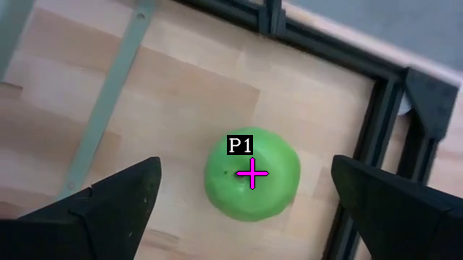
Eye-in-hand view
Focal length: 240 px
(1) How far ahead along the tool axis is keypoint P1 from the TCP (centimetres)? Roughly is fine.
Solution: 5 centimetres.
